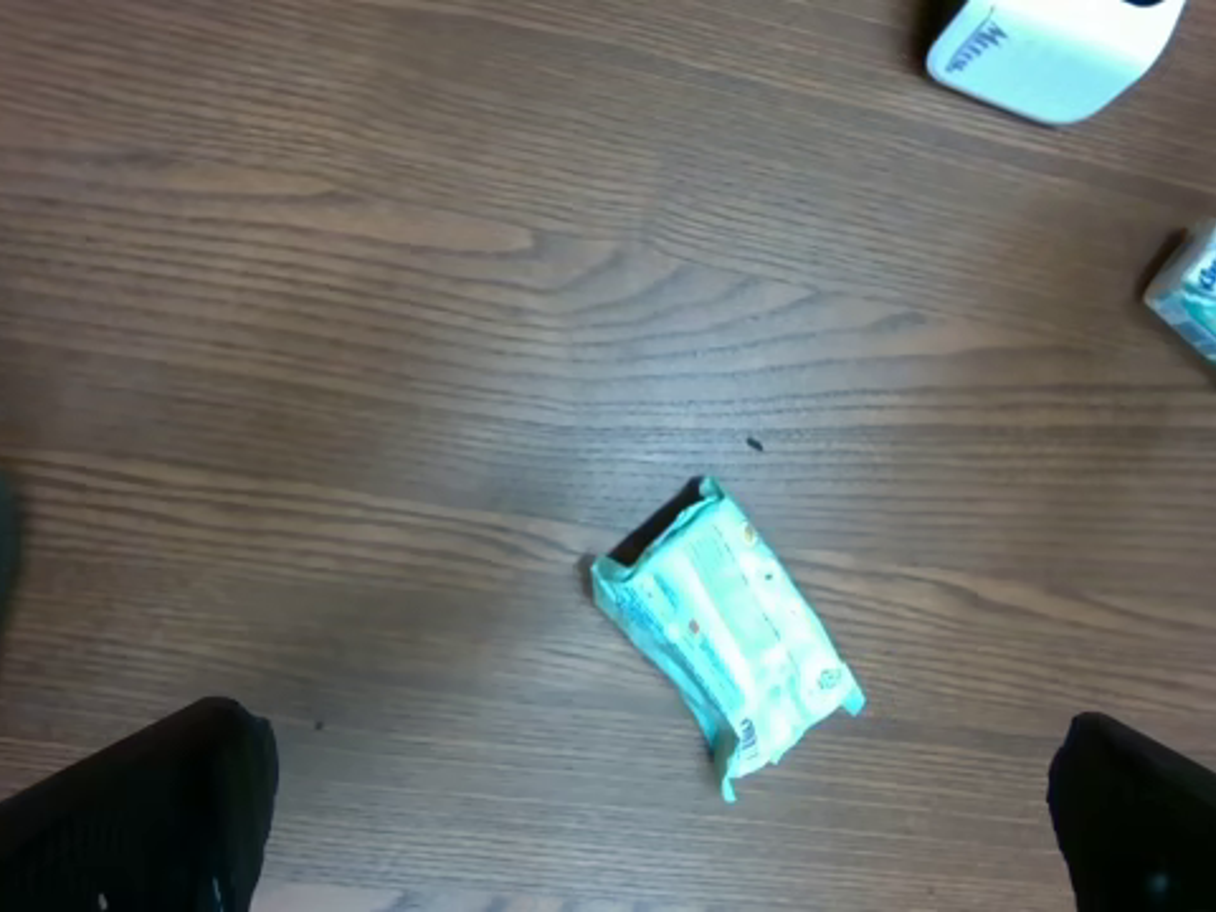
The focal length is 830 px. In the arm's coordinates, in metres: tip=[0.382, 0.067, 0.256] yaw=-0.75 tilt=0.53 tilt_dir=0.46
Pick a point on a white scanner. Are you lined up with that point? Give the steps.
White scanner: at (1045, 59)
Spot straight below the gripper: (530, 558)
Offset right in the picture ≈ 0.216 m
Offset up in the picture ≈ 0.219 m
Picture right, in the arm's axes = (cos(yaw), sin(yaw)) = (cos(-0.75), sin(-0.75)) = (0.732, -0.682)
Picture up, in the arm's axes = (-sin(yaw), cos(yaw)) = (0.682, 0.732)
Move = offset right × picture right + offset up × picture up = 0.216 × (0.732, -0.682) + 0.219 × (0.682, 0.732) = (0.307, 0.013) m
New position = tip + move = (0.382, 0.067) + (0.307, 0.013) = (0.689, 0.080) m
Distance to move = √(0.307² + 0.013²) = 0.307 m
Lined up (within 0.02 m)? 0.307 ≥ 0.02, so no
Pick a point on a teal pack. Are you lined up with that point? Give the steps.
Teal pack: at (708, 606)
Spot straight below the gripper: (530, 558)
Offset right in the picture ≈ 0.070 m
Offset up in the picture ≈ -0.018 m
Picture right, in the arm's axes = (cos(yaw), sin(yaw)) = (cos(-0.75), sin(-0.75)) = (0.732, -0.682)
Picture up, in the arm's axes = (-sin(yaw), cos(yaw)) = (0.682, 0.732)
Move = offset right × picture right + offset up × picture up = 0.070 × (0.732, -0.682) + (-0.018) × (0.682, 0.732) = (0.039, -0.061) m
New position = tip + move = (0.382, 0.067) + (0.039, -0.061) = (0.421, 0.006) m
Distance to move = √(0.039² + (-0.061)²) = 0.072 m
Lined up (within 0.02 m)? 0.072 ≥ 0.02, so no
